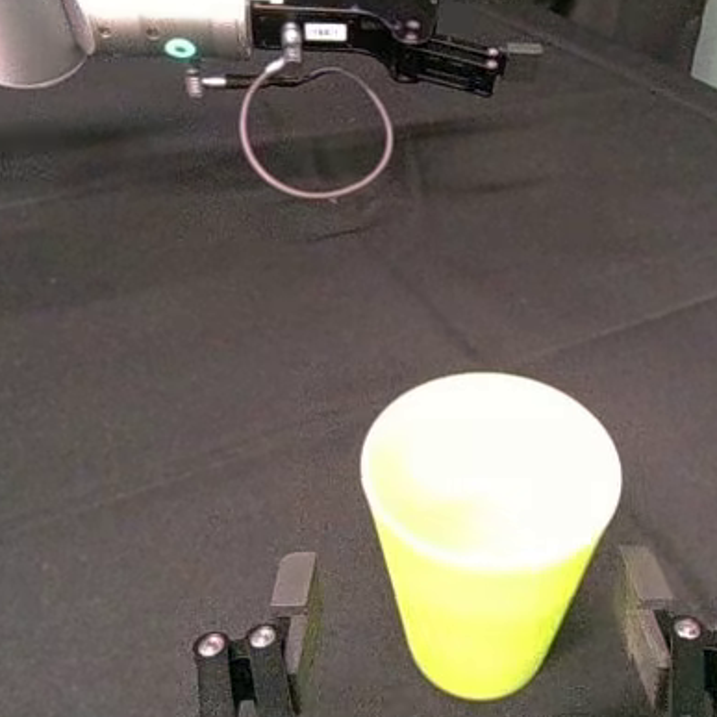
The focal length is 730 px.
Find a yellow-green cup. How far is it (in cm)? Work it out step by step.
Position in the image: (493, 478)
Edge pixels: (462, 374), (544, 659)
Size in pixels = √((544 - 462)² + (659 - 374)²) = 297 px
Real size ≈ 8.5 cm
Distance from the camera = focal length · real size / size in pixels = 730 · 8.5 / 297 = 20.9 cm
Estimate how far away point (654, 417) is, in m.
0.31
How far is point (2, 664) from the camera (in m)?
0.23
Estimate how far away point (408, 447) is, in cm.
19.6
